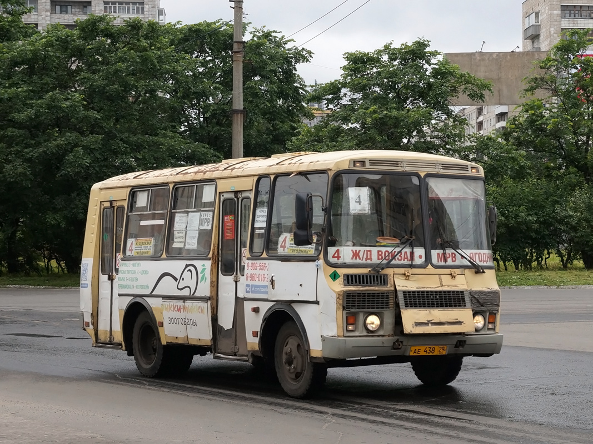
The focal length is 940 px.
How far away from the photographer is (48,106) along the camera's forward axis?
123 ft

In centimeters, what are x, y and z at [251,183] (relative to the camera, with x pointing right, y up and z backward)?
(-55, 47, -1155)

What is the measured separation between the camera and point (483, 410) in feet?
31.6

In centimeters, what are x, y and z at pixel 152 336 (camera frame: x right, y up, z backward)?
(-205, -162, -1337)

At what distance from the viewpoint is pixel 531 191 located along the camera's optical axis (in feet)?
148

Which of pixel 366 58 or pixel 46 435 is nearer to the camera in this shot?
pixel 46 435

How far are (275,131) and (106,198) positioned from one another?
125 feet

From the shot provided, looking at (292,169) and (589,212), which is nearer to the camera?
(292,169)

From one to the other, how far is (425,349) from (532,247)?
119 ft

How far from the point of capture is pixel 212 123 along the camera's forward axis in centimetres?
5082

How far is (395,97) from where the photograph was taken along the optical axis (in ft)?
143

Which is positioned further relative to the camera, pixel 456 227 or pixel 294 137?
pixel 294 137

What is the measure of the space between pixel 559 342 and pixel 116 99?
89.9 feet

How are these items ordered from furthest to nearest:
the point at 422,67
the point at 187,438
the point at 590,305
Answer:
the point at 422,67 → the point at 590,305 → the point at 187,438

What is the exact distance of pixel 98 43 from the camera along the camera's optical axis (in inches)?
1583

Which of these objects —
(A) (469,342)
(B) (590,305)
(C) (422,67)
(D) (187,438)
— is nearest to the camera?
(D) (187,438)

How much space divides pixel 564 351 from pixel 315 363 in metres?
6.62

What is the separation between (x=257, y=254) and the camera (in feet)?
36.9

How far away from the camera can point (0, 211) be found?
39.9 metres

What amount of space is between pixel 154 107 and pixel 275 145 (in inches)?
477

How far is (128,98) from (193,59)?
8.08 m

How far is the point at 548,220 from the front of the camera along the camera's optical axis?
44732 mm

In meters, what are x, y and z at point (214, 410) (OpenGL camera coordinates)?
(-0.86, -1.98, -9.89)
